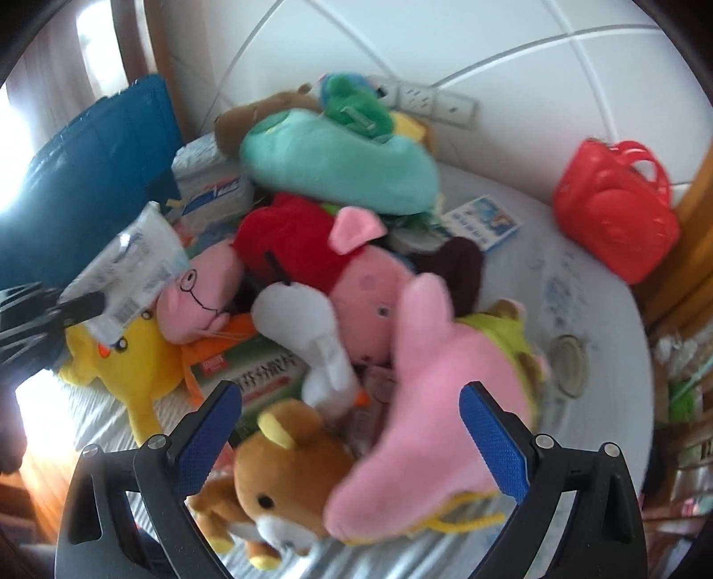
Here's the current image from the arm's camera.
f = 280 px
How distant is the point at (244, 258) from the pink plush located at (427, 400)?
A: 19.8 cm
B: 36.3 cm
A
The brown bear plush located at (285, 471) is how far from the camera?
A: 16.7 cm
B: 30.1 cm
A
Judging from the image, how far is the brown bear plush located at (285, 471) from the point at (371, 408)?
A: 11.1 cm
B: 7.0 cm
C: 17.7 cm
A
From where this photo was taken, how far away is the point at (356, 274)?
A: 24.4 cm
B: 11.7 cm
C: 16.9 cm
A
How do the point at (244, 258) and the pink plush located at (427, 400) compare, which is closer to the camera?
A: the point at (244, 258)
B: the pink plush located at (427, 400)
B
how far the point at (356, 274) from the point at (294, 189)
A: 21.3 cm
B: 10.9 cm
B
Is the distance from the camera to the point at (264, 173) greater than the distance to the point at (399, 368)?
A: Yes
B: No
A
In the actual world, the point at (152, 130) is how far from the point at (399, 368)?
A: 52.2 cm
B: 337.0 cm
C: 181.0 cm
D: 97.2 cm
A
